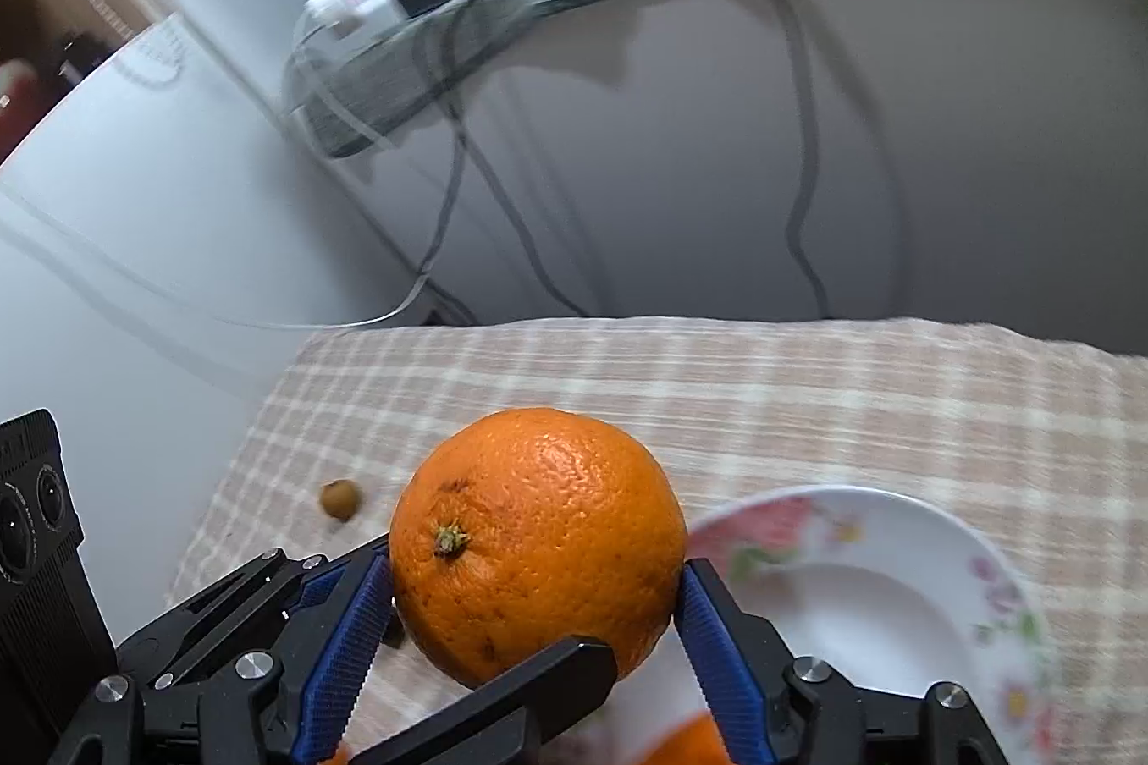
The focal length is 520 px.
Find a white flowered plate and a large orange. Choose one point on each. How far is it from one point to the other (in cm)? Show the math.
White flowered plate: at (872, 581), depth ~ 14.3 cm
Large orange: at (538, 528), depth ~ 9.8 cm
Gap in the image plane ~ 11.9 cm
Depth gap = 14.3 - 9.8 = 4.5 cm
Distance = sqrt(gap in the image plane**2 + depth gap**2) = sqrt(11.9**2 + 4.5**2) = 12.7 cm
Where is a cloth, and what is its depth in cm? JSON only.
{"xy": [731, 390], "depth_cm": 23.5}
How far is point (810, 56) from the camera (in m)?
0.22
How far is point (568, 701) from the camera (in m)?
0.09
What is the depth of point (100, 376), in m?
0.36
